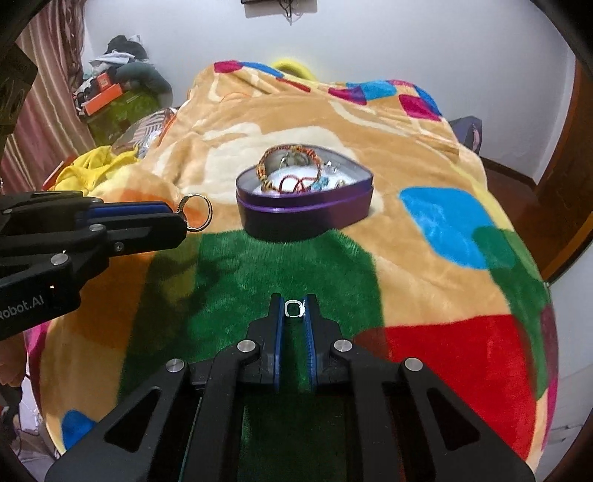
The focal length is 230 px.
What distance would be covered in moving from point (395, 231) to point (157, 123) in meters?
1.10

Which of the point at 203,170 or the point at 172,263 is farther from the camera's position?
the point at 203,170

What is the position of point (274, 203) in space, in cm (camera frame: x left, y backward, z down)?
(0.9, -14.1, -2.6)

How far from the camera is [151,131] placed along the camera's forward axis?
80.8 cm

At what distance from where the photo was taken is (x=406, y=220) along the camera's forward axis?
0.17 metres

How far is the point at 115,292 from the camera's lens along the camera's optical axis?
115 mm

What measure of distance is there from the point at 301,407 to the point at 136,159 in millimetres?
681

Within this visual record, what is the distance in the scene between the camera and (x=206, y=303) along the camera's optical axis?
5.19 inches

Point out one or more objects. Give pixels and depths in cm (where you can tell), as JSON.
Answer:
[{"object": "purple heart-shaped tin", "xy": [304, 215], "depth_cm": 14.6}, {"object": "small silver ring", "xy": [294, 309]}]

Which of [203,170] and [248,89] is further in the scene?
[248,89]

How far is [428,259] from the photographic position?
5.43 inches

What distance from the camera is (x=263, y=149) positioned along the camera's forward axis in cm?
25.7

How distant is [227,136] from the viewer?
28.3 cm

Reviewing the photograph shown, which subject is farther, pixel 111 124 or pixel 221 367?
pixel 111 124

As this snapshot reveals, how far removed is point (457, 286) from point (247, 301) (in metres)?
0.14

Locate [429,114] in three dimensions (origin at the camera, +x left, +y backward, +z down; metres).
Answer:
(-0.381, -0.457, -0.353)

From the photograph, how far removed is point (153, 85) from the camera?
112.8 cm

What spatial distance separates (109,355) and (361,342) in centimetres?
14.8
